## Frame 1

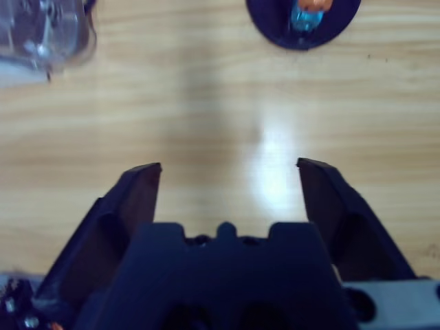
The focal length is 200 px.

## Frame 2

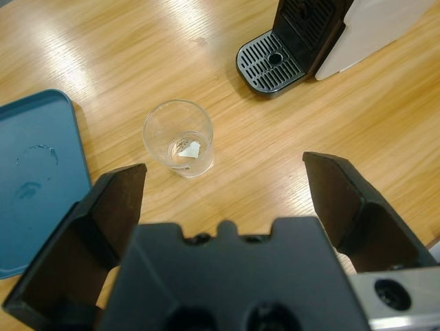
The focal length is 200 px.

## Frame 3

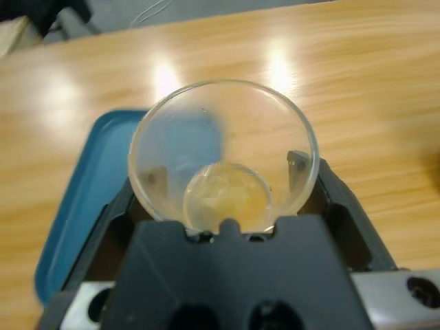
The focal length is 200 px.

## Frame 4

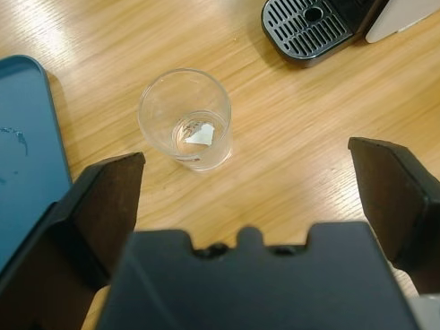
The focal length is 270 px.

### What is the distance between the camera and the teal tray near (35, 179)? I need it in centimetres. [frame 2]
27.9 centimeters

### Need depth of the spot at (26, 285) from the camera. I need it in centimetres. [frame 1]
30.4 centimeters

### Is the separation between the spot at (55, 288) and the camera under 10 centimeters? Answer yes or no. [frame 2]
yes

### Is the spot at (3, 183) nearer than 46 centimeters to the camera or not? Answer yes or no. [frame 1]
yes

